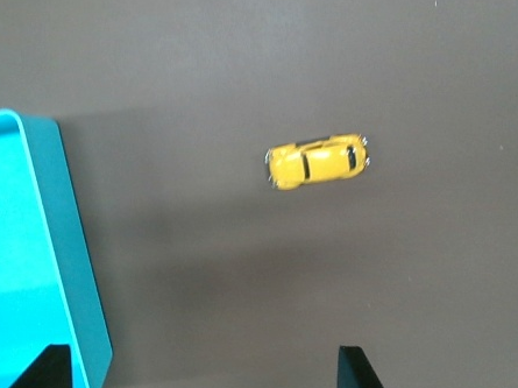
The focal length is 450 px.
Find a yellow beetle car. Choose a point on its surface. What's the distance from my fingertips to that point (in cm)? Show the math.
Where the fingertips would meet: at (206, 356), depth ≈ 16.4 cm
Yellow beetle car: at (333, 157), depth ≈ 47.1 cm
Ahead = object depth − fingertip depth = 47.1 − 16.4 = 30.7 cm
Right of the fingertips ≈ 11.3 cm
Down from the fingertips ≈ -9.1 cm
Total distance = √(ahead² + right² + down²) = √(30.7² + 11.3² + (-9.1)²) = 34.0 cm
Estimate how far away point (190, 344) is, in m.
0.55
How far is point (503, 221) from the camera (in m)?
0.52
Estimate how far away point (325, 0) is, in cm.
47.6
